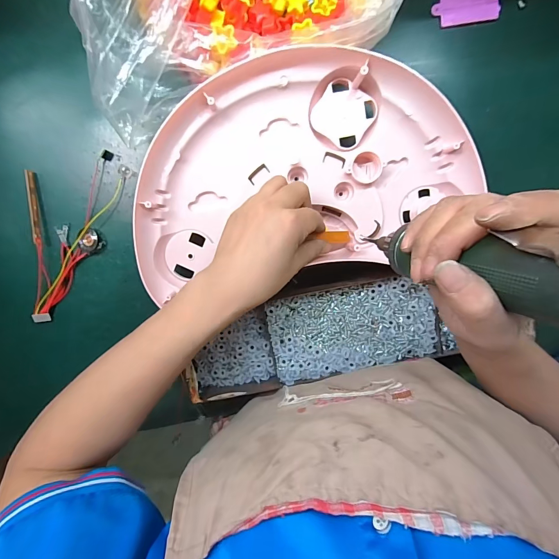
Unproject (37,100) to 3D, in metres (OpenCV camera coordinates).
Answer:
(-0.271, -0.200, 0.358)

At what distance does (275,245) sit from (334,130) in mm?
154

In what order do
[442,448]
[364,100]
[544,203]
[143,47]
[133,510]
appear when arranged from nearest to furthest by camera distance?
[544,203]
[442,448]
[133,510]
[143,47]
[364,100]

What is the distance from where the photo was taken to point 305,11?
339 millimetres

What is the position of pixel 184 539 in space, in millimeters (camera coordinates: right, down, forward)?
(-60, 164, 203)

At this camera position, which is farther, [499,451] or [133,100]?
[133,100]

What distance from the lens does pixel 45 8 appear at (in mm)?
345

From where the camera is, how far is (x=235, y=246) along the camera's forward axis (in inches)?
10.81

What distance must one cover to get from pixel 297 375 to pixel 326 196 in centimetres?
19.6

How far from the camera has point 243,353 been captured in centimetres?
36.4

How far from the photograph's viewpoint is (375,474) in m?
0.195

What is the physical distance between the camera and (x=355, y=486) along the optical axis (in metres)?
0.191

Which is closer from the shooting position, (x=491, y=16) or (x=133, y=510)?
(x=133, y=510)

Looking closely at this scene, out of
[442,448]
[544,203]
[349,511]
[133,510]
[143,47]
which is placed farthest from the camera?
[143,47]

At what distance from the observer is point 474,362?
287 millimetres

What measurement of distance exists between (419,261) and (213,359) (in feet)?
0.858

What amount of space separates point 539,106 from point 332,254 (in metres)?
0.387

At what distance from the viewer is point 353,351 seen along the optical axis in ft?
1.202

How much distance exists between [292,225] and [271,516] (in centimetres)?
19.6

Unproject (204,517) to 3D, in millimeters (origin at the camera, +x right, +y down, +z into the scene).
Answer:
(-48, 152, 207)

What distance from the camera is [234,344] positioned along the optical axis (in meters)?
0.361

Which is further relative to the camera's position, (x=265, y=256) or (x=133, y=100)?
(x=133, y=100)

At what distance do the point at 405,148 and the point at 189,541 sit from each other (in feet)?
1.233
